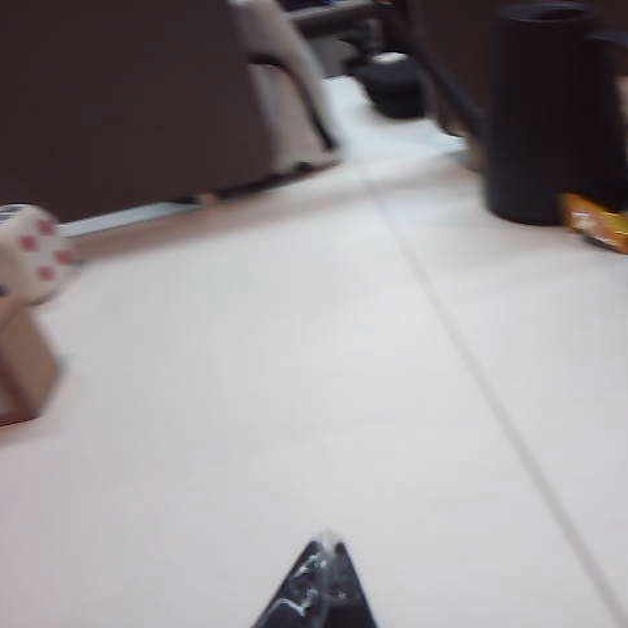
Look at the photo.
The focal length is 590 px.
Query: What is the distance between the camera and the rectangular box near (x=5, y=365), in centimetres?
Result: Roughly 40.0 centimeters.
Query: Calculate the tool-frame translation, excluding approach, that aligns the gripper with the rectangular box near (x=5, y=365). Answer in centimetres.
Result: You'd move 24.8 centimeters to the left and 15.8 centimeters down.
